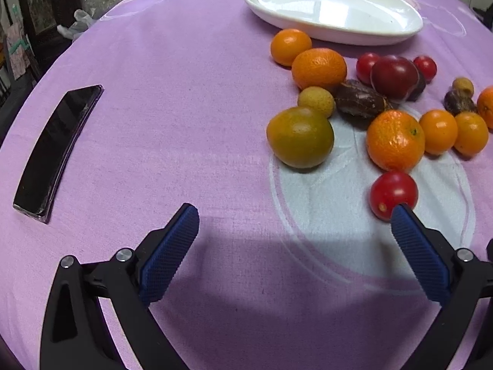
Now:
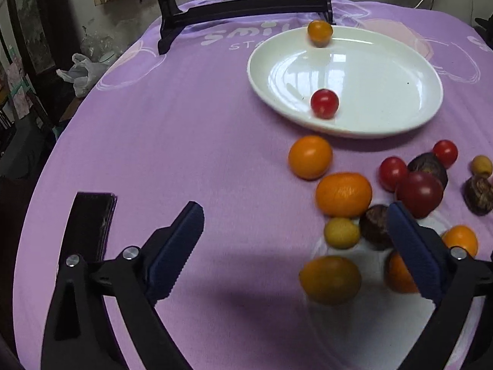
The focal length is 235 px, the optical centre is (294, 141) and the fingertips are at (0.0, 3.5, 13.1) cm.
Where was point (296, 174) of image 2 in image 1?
[277, 65]
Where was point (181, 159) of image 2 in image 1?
[171, 57]
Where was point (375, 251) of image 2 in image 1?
[351, 130]
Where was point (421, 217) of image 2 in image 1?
[398, 99]
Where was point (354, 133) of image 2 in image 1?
[335, 32]
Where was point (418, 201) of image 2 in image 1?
[393, 78]
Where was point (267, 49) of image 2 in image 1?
out of view
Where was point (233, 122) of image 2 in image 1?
[225, 32]
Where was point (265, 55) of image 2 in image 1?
out of view
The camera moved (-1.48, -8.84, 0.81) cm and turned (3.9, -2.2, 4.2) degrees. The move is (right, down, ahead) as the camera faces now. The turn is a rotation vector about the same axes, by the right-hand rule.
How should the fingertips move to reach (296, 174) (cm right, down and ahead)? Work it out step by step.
In image 1: (277, 65)
Lens distortion: small
Corrected for the turn = (277, 65) rotated by (-3.9, 2.2, -4.2) degrees = (281, 84)
Parallax in y = 84 - 174 = -90 px
Pixels from centre = 84 - 141 = -57 px
Depth = (focal length * move down - pixels from centre * move ahead) / parallax = (235 * (-8.84) - (-57) * 0.81) / (-90) = (-2077.4 - (-46.17)) / (-90) = -2031.23 / (-90) = 22.6 cm
Right of the camera = (x - centre x) * depth / focal length = (296 - 294) * 22.6 / 235 = 0.2 cm
Down from the camera = (y - centre y) * depth / focal length = (174 - 141) * 22.6 / 235 = 3.2 cm
Offset = (right, down, depth) - fingertips = (0.2, 3.2, 22.6) - (0.0, 3.5, 13.1) = (0.2, -0.3, 9.5) cm
Between the fingers? no
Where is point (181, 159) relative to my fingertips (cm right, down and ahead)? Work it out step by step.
In image 1: (171, 57)
Lens distortion: too large to triangulate
Estimated depth ~ 22.8 cm
Right of the camera ~ -11.9 cm
Down from the camera ~ 2.0 cm
Offset = (right, down, depth) - fingertips = (-11.9, 2.0, 22.8) - (0.0, 3.5, 13.1) = (-11.9, -1.5, 9.7) cm
Between the fingers? no
